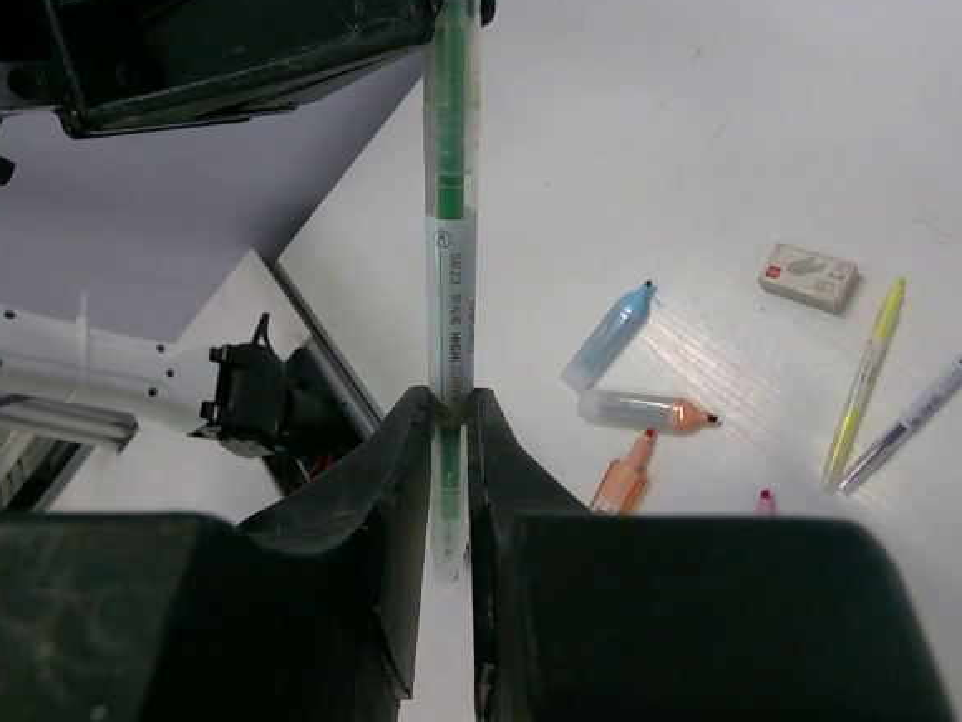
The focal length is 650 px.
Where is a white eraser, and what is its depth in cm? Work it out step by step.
Position in the image: (808, 276)
Endpoints: (767, 262), (851, 291)
Size in pixels = sqrt((851 - 767)**2 + (291 - 262)**2) = 89 px
Actual size ~ 5.6 cm
Distance from the camera = focal length * actual size / size in pixels = 650 * 5.6 / 89 = 40.9 cm
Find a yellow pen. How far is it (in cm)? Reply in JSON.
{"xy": [863, 377], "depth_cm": 40.5}
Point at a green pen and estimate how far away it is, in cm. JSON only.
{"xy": [448, 258], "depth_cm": 12.5}
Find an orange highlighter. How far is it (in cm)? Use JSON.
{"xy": [644, 409], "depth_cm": 46.6}
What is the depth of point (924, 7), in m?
0.47
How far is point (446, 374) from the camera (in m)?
0.14
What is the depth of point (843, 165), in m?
0.46
